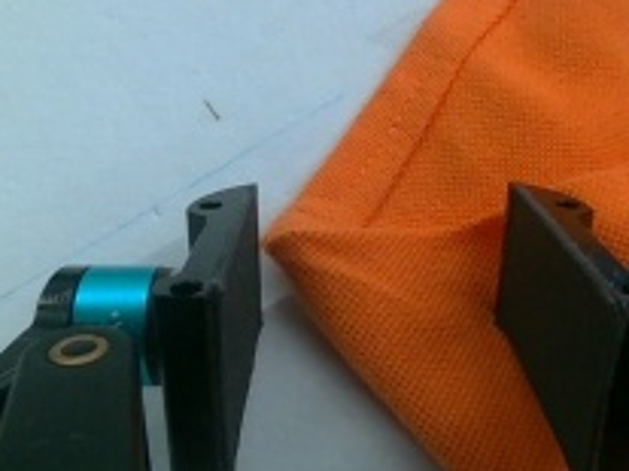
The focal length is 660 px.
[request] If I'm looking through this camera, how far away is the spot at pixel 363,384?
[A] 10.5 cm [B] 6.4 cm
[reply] A
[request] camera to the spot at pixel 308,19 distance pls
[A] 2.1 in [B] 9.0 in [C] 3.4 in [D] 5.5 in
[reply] D
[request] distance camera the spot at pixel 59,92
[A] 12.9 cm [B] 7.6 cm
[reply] A
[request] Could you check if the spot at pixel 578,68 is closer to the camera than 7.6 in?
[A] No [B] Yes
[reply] B
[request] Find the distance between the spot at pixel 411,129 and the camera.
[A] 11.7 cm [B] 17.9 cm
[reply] A
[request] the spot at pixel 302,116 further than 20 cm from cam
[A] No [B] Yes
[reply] A
